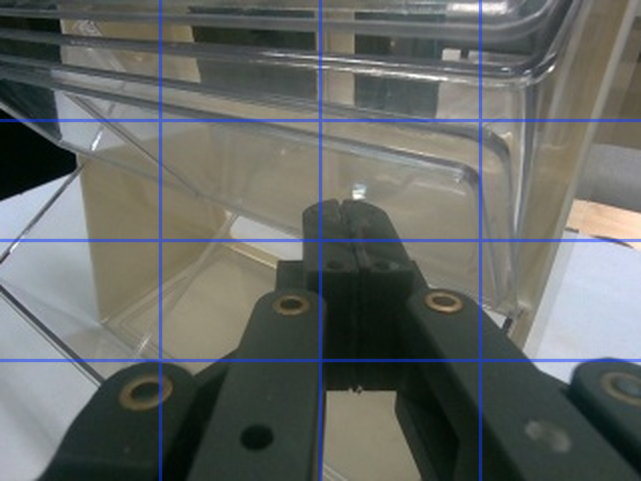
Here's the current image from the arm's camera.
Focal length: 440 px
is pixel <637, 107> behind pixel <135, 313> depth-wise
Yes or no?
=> yes
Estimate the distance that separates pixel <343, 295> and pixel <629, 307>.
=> approximately 0.302 m
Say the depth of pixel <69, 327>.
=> approximately 0.311 m
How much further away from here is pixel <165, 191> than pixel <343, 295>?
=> approximately 0.234 m
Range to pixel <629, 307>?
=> approximately 0.304 m
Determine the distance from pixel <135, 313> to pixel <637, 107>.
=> approximately 1.503 m
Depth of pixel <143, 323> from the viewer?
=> approximately 0.308 m
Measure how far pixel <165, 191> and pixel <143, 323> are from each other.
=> approximately 0.098 m
